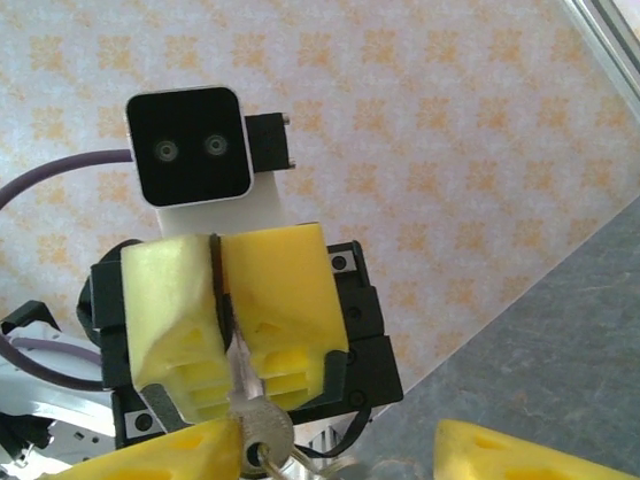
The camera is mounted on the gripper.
How far do I shift left or right to line up with the key seen at (257, 418) in cm?
2.1 cm left
Distance from the jaw tips to the key seen at (257, 418) along the approach axis in cm?
approx. 2.0 cm
